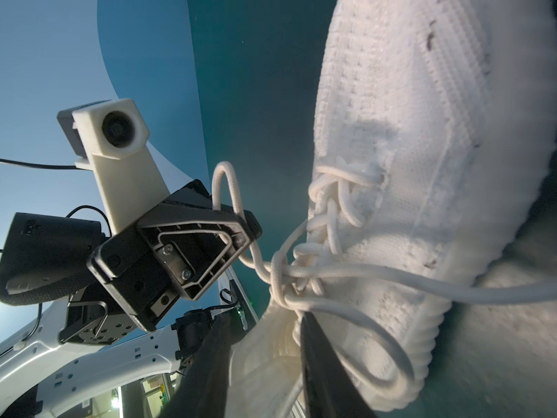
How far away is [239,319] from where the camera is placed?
0.512 meters

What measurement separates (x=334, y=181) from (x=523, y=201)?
0.210 feet

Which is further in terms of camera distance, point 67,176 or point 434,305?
point 67,176

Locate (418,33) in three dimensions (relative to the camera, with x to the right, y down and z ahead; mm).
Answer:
(49, -57, 81)

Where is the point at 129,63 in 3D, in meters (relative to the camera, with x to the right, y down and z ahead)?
(-0.357, -0.324, 0.512)

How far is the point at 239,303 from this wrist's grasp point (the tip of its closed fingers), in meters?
0.477

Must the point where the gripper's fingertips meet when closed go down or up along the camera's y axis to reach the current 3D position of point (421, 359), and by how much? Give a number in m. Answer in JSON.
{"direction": "down", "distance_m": 0.027}

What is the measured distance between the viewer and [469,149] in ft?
0.270

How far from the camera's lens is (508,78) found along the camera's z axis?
2.91 inches

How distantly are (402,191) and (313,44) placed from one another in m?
0.127

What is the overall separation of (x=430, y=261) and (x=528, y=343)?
46 mm

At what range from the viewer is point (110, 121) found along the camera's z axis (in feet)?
0.442

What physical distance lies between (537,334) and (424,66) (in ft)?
0.338

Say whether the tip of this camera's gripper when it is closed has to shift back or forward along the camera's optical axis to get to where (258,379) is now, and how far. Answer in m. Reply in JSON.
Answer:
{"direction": "forward", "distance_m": 0.045}

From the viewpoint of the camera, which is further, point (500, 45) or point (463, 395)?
point (463, 395)

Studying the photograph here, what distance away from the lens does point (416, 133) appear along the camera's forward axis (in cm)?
8.9

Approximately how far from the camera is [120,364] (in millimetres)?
378

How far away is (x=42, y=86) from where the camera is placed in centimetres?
46.6

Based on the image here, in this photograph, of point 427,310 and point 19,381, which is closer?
point 427,310

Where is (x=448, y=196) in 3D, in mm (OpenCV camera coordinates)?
(61, -4, 90)

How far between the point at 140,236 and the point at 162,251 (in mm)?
17

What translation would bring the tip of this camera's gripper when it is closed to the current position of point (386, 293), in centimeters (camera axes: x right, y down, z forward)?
(5.9, -0.6, 2.1)

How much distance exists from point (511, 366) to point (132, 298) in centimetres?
19.3

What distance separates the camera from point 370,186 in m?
0.104

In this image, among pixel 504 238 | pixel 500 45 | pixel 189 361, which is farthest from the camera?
pixel 189 361

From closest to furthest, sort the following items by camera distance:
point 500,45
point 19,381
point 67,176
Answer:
1. point 500,45
2. point 19,381
3. point 67,176

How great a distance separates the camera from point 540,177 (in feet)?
0.274
